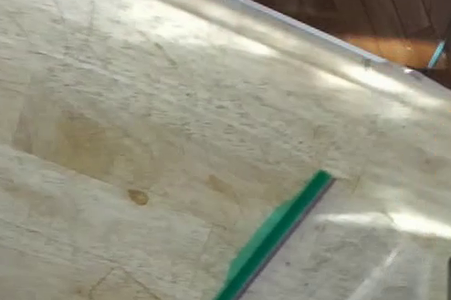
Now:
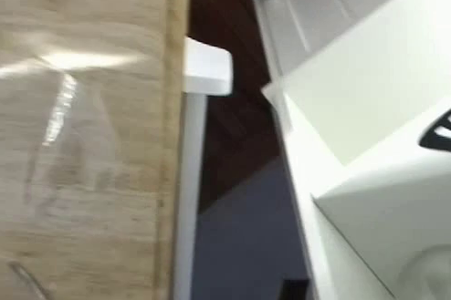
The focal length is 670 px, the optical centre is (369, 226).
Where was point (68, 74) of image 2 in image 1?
[406, 236]
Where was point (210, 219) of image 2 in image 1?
out of view
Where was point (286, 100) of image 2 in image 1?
out of view
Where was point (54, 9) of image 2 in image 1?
[424, 172]
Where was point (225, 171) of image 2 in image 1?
out of view
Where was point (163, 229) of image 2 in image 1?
out of view
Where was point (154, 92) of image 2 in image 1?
out of view
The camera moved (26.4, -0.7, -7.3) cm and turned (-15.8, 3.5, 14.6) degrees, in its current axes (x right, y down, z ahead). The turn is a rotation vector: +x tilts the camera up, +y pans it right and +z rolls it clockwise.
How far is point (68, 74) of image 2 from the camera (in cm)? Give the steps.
In image 1: (406, 236)
Lens distortion: small
Corrected for the turn = (406, 236) rotated by (15.8, -3.5, -14.6) degrees = (343, 44)
Shift in x = 343 − 68 = 275 px
Pixels from centre = 343 − 369 = -26 px
Depth = (focal length × move right − pixels from centre × move ahead) / shift = (670 × 26.4 − (-26) × (-7.3)) / 275 = (17688 − 189.8) / 275 = 17498.2 / 275 = 63.6 cm
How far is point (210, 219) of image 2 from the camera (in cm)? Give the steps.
In image 1: out of view, so can't triangulate
Depth by eye ≈ 185.8 cm
